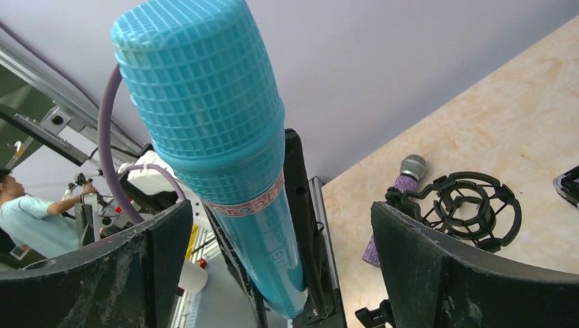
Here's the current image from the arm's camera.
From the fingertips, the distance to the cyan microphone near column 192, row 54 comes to 94 mm.
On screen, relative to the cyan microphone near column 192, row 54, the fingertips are lower.
